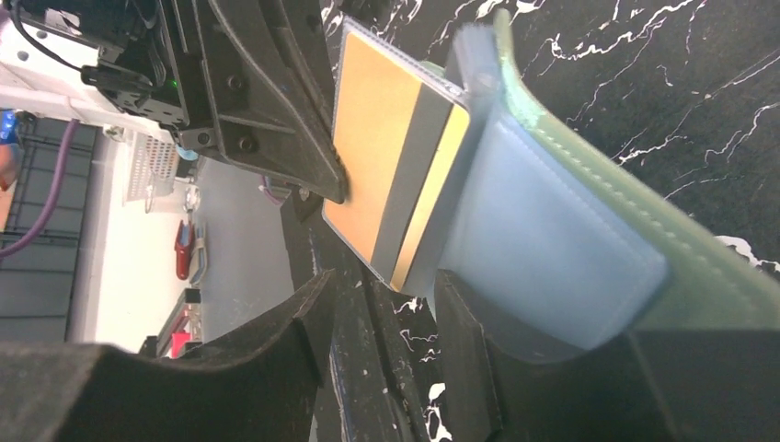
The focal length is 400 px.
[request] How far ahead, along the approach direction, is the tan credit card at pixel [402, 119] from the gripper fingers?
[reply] Roughly 0.8 in
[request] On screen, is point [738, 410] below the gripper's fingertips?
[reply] Yes
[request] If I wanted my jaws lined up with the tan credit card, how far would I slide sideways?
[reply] Right: 0.5 in
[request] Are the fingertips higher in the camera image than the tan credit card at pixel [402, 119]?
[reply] No
